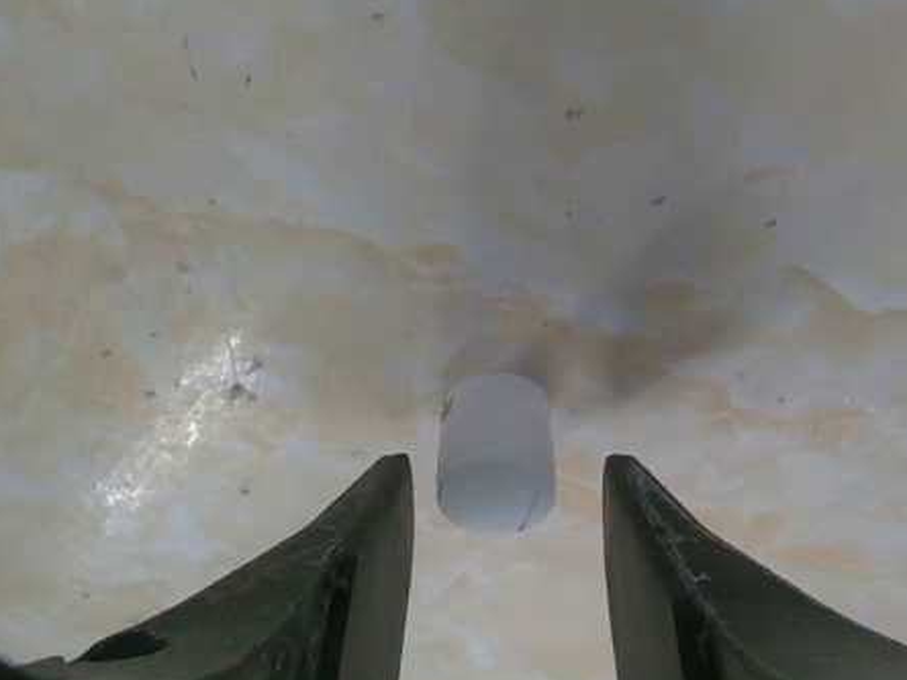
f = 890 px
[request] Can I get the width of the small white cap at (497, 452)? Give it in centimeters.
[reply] 1.9 cm
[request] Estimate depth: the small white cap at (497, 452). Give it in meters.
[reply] 0.136 m
